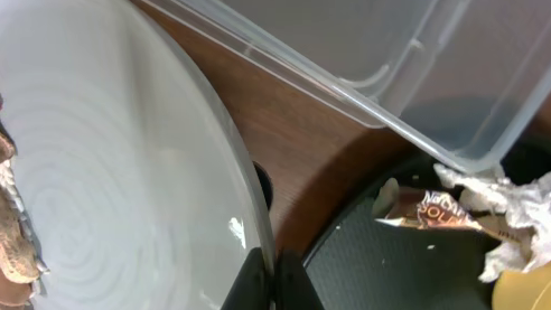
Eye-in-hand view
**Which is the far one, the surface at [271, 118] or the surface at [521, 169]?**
the surface at [521, 169]

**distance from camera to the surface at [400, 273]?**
approx. 31.0 centimeters

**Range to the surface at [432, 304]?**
approx. 33.2 centimeters

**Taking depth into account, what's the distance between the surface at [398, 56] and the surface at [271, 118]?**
approx. 10.1 centimeters

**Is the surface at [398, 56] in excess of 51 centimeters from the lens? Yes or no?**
no

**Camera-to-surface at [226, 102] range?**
approx. 23.2 centimeters

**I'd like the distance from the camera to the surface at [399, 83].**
approx. 25.9 centimeters

